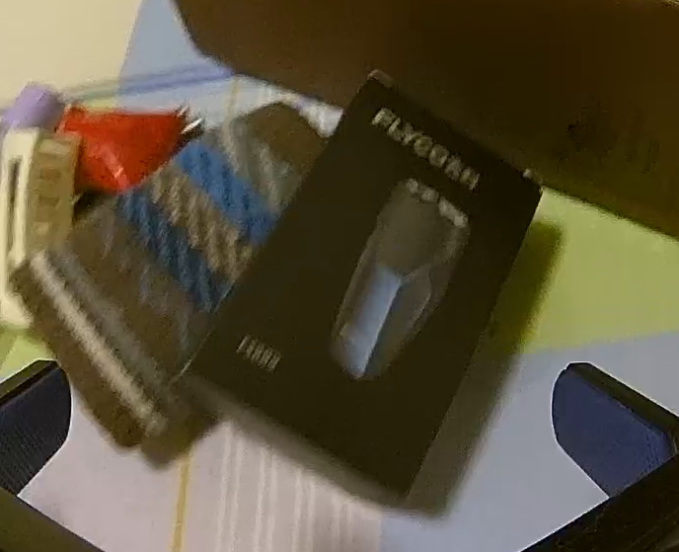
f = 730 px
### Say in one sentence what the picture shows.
The picture shows a black shaver box lying on a striped knitted item among a few small objects on a pastel cloth, seen between two gripper fingers.

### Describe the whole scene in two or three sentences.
A black box with a picture of an electric shaver on it rests partly on a knitted item with brown, blue and grey stripes, on a pastel patterned cloth. To the left are a red object, a cream plastic piece with slots and something light purple, while a large brown surface fills the top right. Dark gripper fingers with blue pads show at the lower left and right edges.

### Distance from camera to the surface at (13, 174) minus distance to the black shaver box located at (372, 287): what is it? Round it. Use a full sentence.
Along the optical axis, the surface at (13, 174) lies beyond the black shaver box located at (372, 287) by 7 centimeters.

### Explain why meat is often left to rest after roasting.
Resting lets the meat hold on to more of its juices when it is cut.

